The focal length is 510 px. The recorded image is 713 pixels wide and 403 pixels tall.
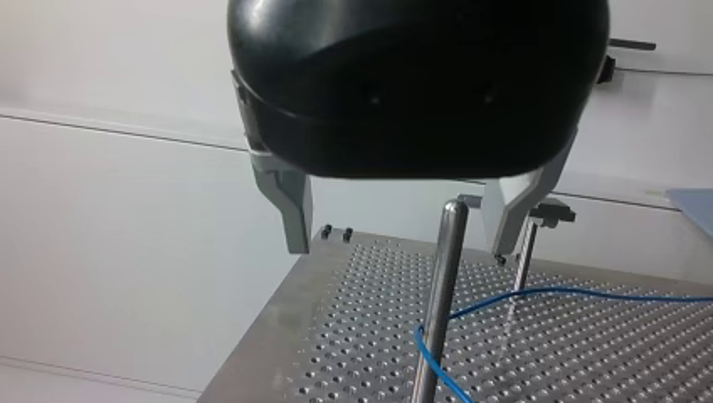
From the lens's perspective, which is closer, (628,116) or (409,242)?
(409,242)

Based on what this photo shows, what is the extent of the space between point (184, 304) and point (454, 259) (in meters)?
1.219

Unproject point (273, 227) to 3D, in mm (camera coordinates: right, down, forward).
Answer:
(-217, 25, 1243)

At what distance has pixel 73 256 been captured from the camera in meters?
1.319

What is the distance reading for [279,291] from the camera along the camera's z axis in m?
0.497

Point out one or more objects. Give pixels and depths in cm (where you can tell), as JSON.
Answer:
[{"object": "upright post", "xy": [438, 303], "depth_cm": 24.0}, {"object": "blue cable", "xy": [555, 291]}]

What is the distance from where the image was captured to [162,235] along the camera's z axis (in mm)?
1279

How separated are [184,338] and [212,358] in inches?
3.62

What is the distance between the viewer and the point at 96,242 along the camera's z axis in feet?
4.273

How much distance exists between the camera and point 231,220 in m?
1.250

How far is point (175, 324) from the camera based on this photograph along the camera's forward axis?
1.344m

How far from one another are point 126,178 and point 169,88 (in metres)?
0.321

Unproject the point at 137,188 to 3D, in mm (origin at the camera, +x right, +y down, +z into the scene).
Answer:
(-551, -70, 1253)

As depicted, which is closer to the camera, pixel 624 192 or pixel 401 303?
pixel 401 303

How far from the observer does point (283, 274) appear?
1274mm

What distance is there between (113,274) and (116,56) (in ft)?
1.981

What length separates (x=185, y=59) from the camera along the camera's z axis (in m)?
1.398

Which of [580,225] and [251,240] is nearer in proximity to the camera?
[580,225]
